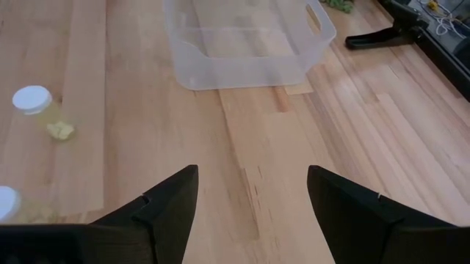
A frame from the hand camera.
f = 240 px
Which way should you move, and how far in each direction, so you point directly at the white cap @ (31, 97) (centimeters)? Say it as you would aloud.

Left nineteen centimetres, then up one centimetre

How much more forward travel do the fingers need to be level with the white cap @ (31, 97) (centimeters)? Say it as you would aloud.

Eleven centimetres

